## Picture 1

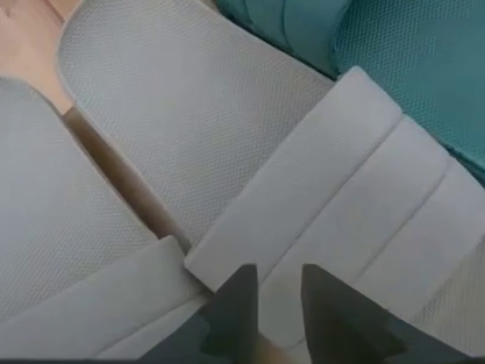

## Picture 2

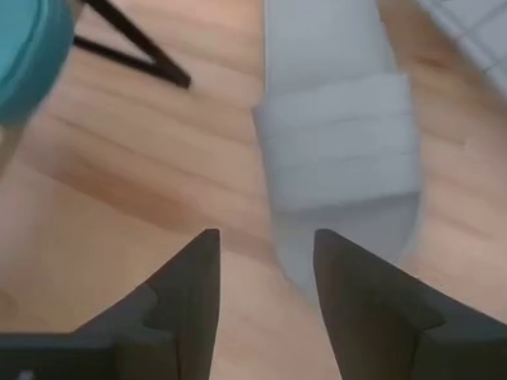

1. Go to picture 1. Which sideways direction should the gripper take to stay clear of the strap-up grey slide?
left
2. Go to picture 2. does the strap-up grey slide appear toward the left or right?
right
